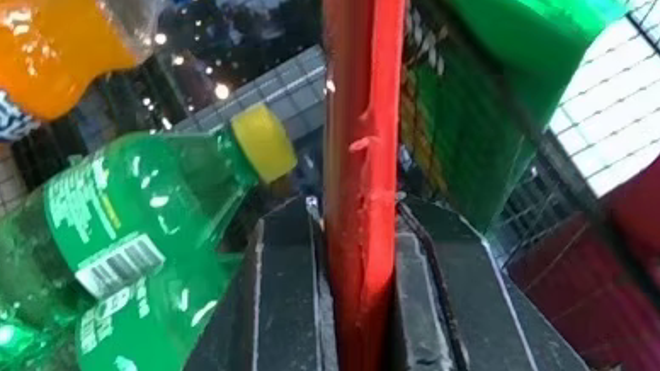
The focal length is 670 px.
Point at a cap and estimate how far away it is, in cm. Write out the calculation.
Position in the image: (261, 135)
Opposite edges: (248, 110), (281, 175)
Apparent span = sqrt((281 - 248)^2 + (175 - 110)^2) = 73 px
Physical span: about 2.9 cm
Distance = focal length * physical span / apparent span = 670 * 2.9 / 73 = 26.6 cm
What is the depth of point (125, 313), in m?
0.221
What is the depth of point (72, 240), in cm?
24.6
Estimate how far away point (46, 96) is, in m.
0.282
